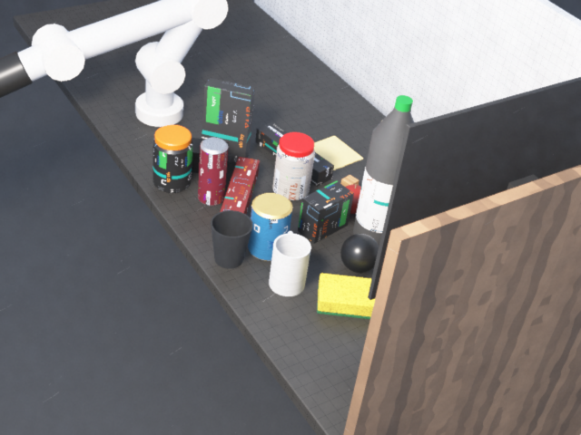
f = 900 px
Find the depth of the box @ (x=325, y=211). Roughly 1.69 meters
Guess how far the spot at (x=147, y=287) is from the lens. Roughly 2.64 meters
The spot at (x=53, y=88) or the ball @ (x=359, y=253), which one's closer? The ball @ (x=359, y=253)
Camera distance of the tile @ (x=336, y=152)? Roughly 1.96 meters
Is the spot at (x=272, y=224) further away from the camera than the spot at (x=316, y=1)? No
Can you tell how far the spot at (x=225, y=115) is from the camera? Roughly 1.83 meters
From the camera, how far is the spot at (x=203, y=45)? Roughly 2.27 meters
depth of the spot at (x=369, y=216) Roughly 1.69 meters
